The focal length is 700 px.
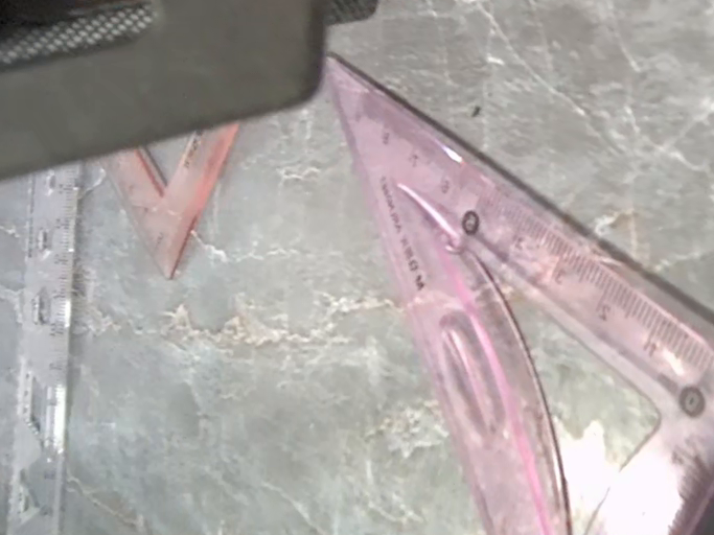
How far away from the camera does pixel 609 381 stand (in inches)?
4.35

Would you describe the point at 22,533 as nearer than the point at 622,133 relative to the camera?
No

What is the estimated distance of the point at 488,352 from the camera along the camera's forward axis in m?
0.130

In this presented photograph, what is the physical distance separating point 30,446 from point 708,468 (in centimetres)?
23.1

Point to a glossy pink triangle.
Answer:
(544,340)

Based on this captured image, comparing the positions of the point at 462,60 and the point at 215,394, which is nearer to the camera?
the point at 462,60

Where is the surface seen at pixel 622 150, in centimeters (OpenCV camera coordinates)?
(4.3, -1.8, 10.8)

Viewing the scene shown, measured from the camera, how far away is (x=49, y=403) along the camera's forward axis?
0.267 metres

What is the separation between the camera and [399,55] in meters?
0.147

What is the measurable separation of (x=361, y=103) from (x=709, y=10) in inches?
3.14

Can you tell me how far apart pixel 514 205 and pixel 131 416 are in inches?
5.55

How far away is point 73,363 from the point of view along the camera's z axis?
0.256 m

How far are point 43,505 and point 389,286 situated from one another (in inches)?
6.45

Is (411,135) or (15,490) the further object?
(15,490)

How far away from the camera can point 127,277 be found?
9.15 inches

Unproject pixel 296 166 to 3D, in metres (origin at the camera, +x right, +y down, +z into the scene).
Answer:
(-0.012, -0.022, 0.174)

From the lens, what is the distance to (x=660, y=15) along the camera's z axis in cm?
10.2

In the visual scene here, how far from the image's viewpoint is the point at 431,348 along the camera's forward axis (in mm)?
142
